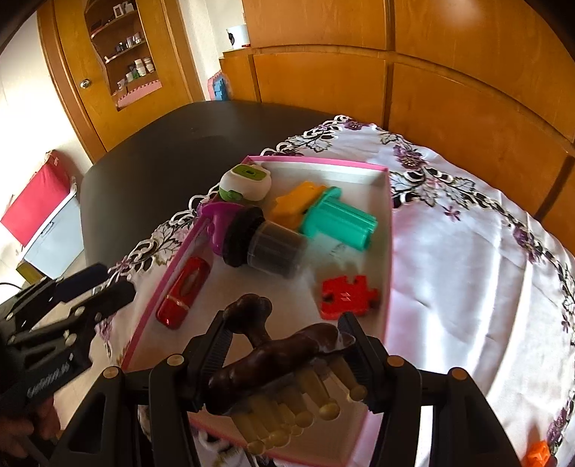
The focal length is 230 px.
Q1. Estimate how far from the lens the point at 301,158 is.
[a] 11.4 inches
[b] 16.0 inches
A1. [a]

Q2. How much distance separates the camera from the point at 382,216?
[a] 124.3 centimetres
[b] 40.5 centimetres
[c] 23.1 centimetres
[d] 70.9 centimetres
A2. [c]

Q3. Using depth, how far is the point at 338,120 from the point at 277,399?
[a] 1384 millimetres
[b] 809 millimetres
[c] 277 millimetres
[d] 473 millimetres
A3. [d]

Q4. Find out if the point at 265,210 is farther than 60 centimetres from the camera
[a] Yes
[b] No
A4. [b]

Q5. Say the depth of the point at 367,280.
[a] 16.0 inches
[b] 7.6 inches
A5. [b]

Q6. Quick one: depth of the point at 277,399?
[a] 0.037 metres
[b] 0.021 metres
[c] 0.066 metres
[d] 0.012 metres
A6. [c]

